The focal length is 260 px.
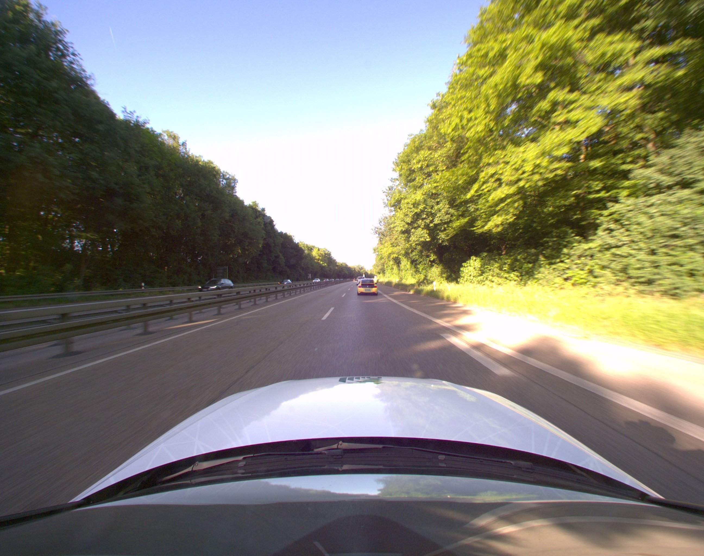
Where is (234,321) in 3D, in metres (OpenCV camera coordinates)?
(-4.33, 1.58, 9.32)

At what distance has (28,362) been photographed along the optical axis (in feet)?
17.3

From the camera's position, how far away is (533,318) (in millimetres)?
9181

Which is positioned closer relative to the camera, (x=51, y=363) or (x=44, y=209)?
(x=51, y=363)

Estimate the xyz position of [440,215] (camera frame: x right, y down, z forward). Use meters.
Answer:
(5.90, -4.25, 18.49)

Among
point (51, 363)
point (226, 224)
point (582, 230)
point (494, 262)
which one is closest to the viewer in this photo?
point (51, 363)

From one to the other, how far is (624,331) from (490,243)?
59.8 feet

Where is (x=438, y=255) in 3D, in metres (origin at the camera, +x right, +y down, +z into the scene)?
(10.10, -2.57, 32.71)

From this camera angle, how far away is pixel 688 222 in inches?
298

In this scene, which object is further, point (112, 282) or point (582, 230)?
point (112, 282)

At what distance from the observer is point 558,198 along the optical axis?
11.0m

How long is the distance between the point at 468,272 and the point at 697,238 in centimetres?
1361

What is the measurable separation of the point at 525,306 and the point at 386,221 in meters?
20.8

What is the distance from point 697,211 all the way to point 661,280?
203 centimetres

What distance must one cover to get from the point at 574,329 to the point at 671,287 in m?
3.19

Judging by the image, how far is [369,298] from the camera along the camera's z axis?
752 inches

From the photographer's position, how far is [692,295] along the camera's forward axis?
7.42m

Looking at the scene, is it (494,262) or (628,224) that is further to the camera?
(494,262)

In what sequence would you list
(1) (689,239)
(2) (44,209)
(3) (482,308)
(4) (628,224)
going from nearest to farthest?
(1) (689,239) → (4) (628,224) → (3) (482,308) → (2) (44,209)

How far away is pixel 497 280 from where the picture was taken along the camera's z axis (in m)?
17.9

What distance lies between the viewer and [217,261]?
4633 cm

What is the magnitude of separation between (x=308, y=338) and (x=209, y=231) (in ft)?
105

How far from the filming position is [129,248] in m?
25.8
